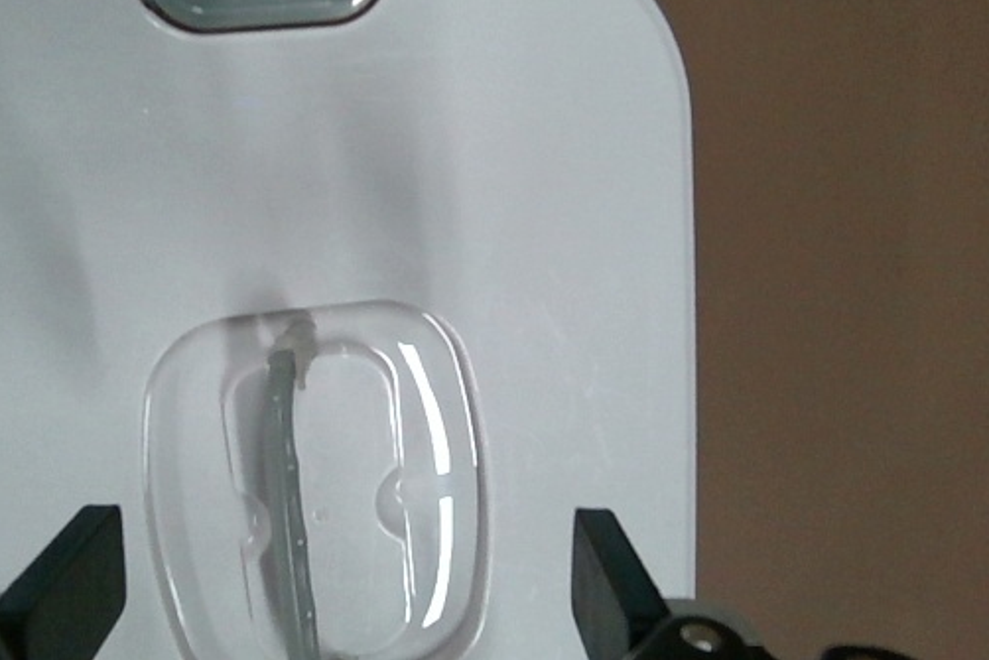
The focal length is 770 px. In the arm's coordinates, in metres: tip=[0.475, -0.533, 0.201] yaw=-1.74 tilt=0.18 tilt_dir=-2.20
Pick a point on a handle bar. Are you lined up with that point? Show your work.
Handle bar: at (288, 511)
Where the gripper would land: (328, 448)
Error right in the picture ≈ -0.012 m
Error up in the picture ≈ -0.017 m
Picture right, in the arm's axes = (cos(yaw), sin(yaw)) = (cos(-1.74), sin(-1.74)) = (-0.168, -0.986)
Picture up, in the arm's axes = (-sin(yaw), cos(yaw)) = (0.986, -0.168)
Move = error right · picture right + error up · picture up = -0.012 · (-0.168, -0.986) + (-0.017) · (0.986, -0.168) = (-0.015, 0.015) m
Target = tip + move = (0.475, -0.533) + (-0.015, 0.015) = (0.460, -0.518) m
Length of the move = √((-0.015)² + 0.015²) = 0.021 m
Lined up (within 0.02 m)? 0.021 ≥ 0.02, so no
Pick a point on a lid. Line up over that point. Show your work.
Lid: at (255, 174)
Where the gripper would land: (328, 448)
Error right in the picture ≈ -0.017 m
Error up in the picture ≈ 0.078 m
Picture right, in the arm's axes = (cos(yaw), sin(yaw)) = (cos(-1.74), sin(-1.74)) = (-0.168, -0.986)
Picture up, in the arm's axes = (-sin(yaw), cos(yaw)) = (0.986, -0.168)
Move = error right · picture right + error up · picture up = -0.017 · (-0.168, -0.986) + 0.078 · (0.986, -0.168) = (0.080, 0.004) m
Target = tip + move = (0.475, -0.533) + (0.080, 0.004) = (0.555, -0.529) m
Length of the move = √(0.080² + 0.004²) = 0.080 m
Lined up before the move (within 0.02 m)? 0.080 ≥ 0.02, so no
